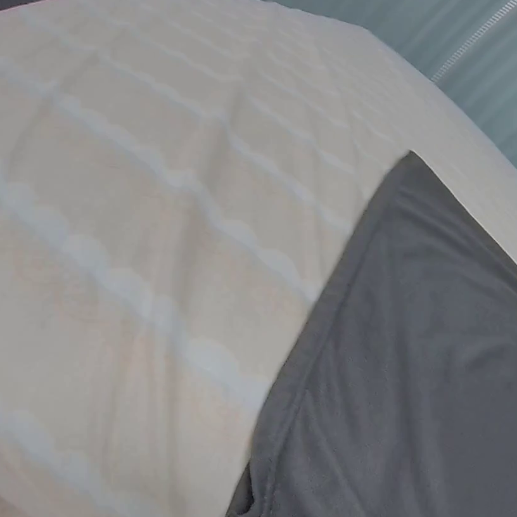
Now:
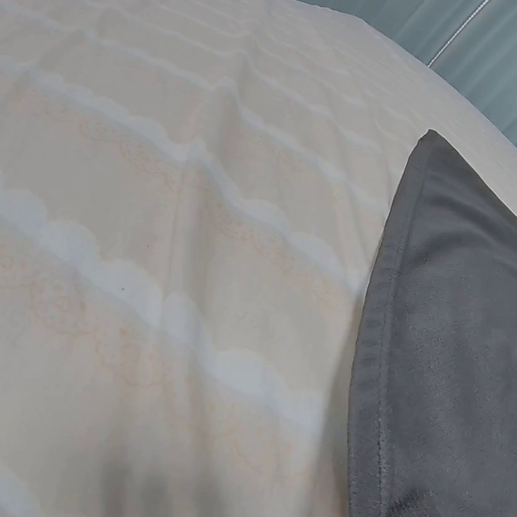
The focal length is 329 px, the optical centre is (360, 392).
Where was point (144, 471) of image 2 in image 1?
[130, 421]
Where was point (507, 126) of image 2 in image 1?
[504, 141]
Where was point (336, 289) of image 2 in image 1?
[292, 296]
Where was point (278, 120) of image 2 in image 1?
[262, 145]
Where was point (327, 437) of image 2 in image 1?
[270, 410]
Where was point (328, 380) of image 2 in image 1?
[276, 367]
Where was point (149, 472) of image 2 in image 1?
[134, 422]
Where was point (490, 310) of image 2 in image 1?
[438, 318]
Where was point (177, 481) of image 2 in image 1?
[153, 431]
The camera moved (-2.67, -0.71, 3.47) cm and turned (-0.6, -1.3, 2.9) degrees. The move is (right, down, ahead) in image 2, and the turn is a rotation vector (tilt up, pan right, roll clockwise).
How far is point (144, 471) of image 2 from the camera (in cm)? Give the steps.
Match in image 1: (130, 421)
Lens distortion: too large to triangulate
Estimated depth: about 8.2 cm
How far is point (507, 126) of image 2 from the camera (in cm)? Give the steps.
Match in image 1: (504, 141)
Lens distortion: too large to triangulate
Estimated depth: about 110.2 cm
